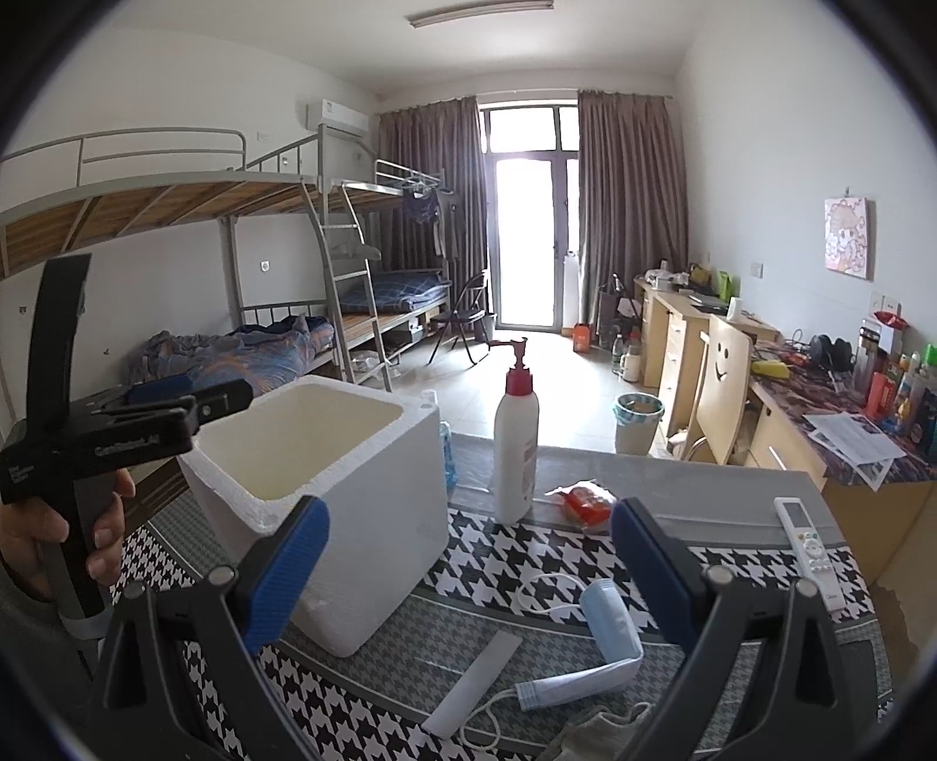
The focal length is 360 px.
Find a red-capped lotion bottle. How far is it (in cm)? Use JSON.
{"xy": [516, 445], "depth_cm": 33.6}
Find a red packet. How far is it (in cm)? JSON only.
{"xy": [585, 497], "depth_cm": 37.7}
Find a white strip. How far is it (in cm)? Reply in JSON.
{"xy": [474, 682], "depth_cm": 20.7}
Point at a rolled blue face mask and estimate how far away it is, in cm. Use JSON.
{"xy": [609, 620], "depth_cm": 22.1}
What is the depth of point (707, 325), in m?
1.431
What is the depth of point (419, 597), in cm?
29.1
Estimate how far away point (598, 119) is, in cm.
264.3
